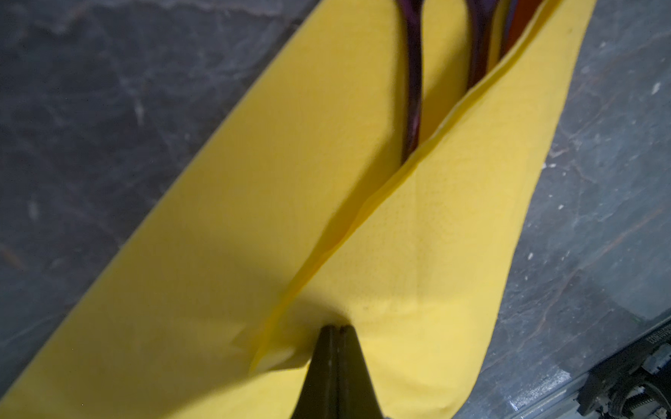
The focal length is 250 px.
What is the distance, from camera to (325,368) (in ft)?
0.240

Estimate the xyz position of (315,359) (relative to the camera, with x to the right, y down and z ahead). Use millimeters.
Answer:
(-6, 41, 77)

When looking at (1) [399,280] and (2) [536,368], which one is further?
(2) [536,368]

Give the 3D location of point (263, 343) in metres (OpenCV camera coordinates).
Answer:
(-0.024, 0.041, 0.085)

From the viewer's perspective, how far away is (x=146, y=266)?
6.5 centimetres

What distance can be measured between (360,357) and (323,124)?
0.064 metres

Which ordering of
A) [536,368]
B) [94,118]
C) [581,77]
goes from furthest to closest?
[536,368] → [581,77] → [94,118]

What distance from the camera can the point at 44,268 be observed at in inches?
2.28

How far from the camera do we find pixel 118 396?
0.075m

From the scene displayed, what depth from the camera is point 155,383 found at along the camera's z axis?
78mm

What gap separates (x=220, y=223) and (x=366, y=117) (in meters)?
0.046

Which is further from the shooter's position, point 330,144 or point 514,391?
point 514,391

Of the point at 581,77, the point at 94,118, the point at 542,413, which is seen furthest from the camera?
the point at 542,413

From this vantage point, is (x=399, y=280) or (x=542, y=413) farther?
(x=542, y=413)

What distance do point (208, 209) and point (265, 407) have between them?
0.260 feet

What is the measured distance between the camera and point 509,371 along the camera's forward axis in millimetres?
179

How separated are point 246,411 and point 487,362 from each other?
5.55 inches

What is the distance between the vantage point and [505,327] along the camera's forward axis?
0.149 m

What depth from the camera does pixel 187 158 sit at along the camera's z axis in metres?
0.058

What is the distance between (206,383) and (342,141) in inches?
3.31

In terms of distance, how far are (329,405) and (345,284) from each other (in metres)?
0.030

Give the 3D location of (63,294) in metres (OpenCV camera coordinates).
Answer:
(-0.065, 0.019, 0.061)

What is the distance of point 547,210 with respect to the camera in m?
0.116
